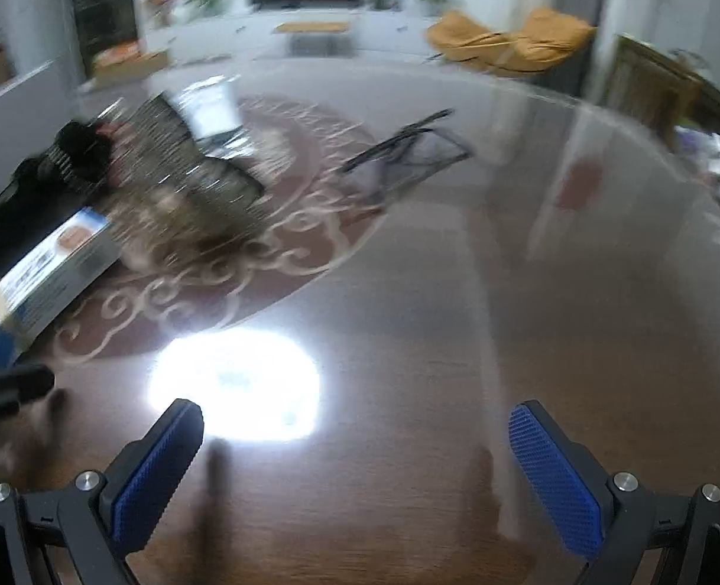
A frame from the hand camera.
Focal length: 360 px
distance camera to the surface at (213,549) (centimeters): 10.2
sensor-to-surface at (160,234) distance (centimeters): 20.9
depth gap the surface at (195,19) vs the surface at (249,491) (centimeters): 247.2
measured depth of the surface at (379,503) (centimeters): 11.9
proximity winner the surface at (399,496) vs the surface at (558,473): surface at (558,473)
